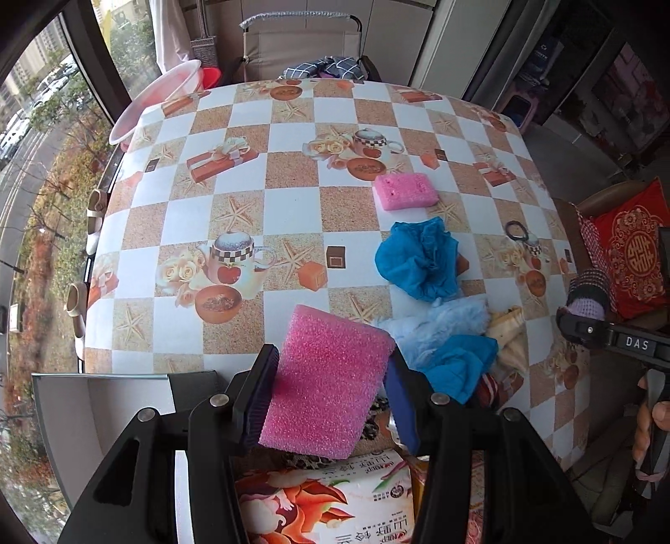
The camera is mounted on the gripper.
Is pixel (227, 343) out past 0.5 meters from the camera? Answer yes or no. No
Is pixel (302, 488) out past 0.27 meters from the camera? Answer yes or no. No
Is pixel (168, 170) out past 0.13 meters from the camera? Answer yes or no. Yes
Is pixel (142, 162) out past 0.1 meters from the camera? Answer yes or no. Yes
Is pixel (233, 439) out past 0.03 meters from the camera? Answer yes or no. Yes
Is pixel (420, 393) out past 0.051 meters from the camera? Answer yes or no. Yes
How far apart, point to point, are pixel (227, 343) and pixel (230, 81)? 0.803 meters or so.
